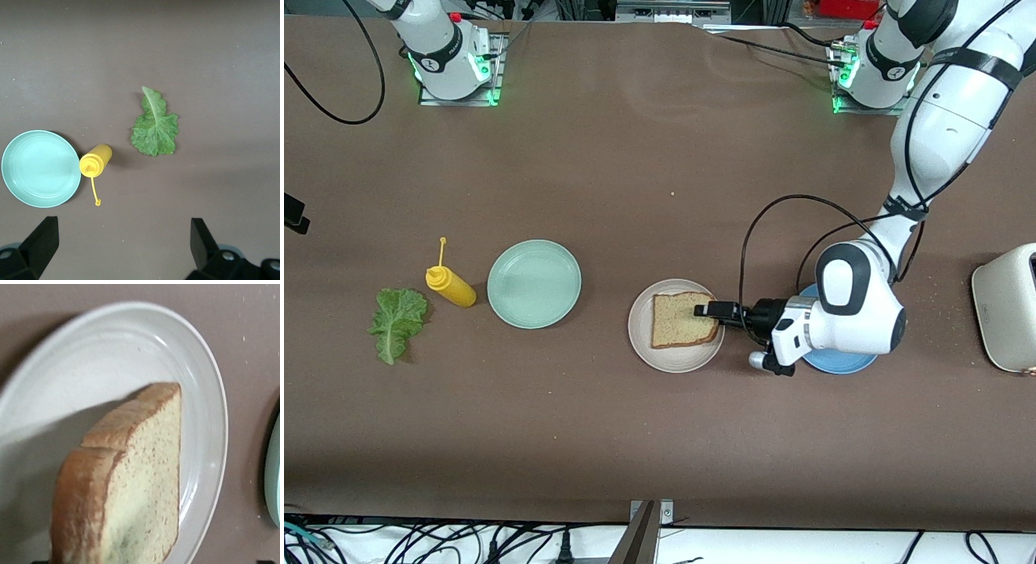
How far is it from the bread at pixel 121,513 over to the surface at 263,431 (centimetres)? about 29.2 centimeters
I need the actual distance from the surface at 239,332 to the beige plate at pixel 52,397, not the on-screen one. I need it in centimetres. about 20.4 centimeters
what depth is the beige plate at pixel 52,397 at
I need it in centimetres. about 19.5 centimeters
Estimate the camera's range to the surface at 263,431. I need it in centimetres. about 41.7 centimeters
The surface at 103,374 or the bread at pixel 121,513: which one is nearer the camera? the bread at pixel 121,513
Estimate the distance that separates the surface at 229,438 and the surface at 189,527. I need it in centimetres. about 10.3 centimeters
